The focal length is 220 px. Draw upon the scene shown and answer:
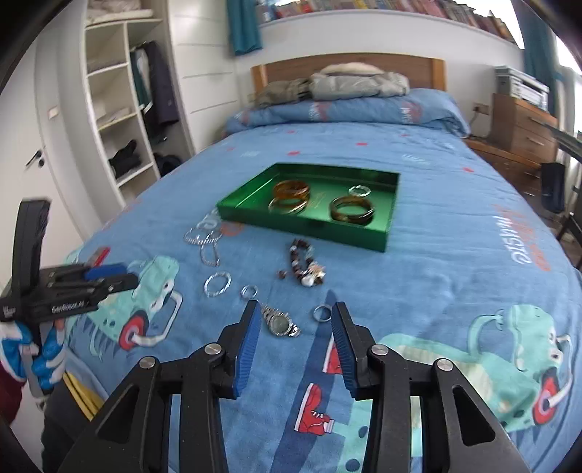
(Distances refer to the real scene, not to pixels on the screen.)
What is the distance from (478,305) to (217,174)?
27.58 inches

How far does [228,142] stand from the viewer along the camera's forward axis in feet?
3.476

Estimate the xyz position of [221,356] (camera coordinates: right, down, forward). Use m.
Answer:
(-0.027, 0.039, 0.072)

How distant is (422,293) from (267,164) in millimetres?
555

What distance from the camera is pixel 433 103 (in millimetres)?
907

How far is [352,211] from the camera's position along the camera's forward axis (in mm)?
367

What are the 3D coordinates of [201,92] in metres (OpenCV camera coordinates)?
(-0.722, -1.180, 1.284)

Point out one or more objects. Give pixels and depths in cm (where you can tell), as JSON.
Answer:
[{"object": "green tray", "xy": [301, 227], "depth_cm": 32.3}, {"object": "twisted silver bracelet", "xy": [216, 284]}, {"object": "beaded bracelet", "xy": [303, 262]}, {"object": "silver watch", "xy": [280, 320], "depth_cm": 22.1}]

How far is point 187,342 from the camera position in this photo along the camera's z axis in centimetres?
22.4

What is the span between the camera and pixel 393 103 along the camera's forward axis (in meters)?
0.990

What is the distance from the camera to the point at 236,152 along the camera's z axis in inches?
32.41

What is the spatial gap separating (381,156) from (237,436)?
2.300ft

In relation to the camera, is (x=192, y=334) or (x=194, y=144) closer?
(x=192, y=334)

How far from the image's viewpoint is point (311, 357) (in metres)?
0.194

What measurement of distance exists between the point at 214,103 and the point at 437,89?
1730 millimetres

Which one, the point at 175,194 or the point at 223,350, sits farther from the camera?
the point at 175,194

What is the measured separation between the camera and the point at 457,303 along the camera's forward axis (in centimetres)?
20.3
